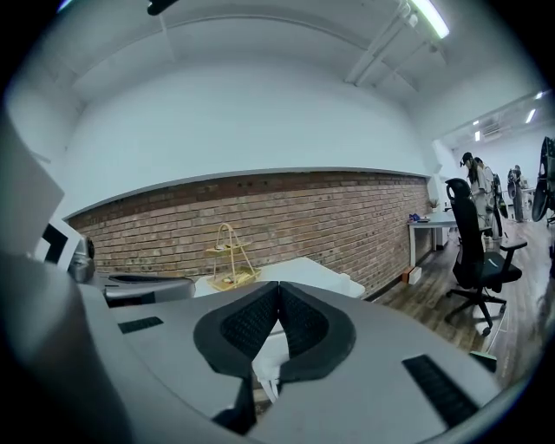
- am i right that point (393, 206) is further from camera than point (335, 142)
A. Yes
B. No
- A
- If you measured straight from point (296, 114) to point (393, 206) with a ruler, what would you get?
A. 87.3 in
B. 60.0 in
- B
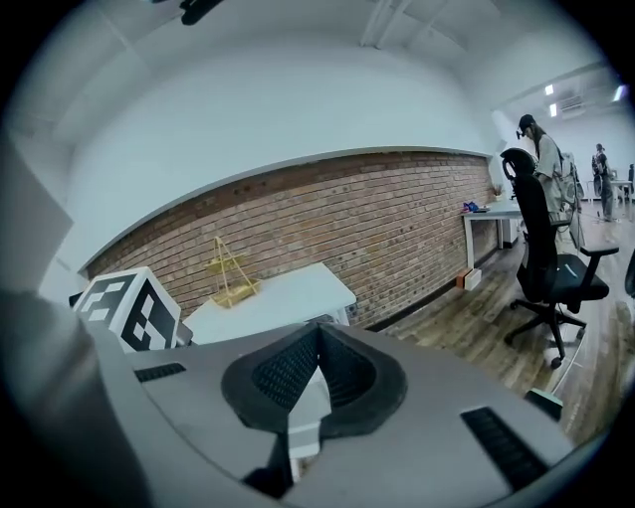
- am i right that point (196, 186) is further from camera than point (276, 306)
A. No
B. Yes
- B
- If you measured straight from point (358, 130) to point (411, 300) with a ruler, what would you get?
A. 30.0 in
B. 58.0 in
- B
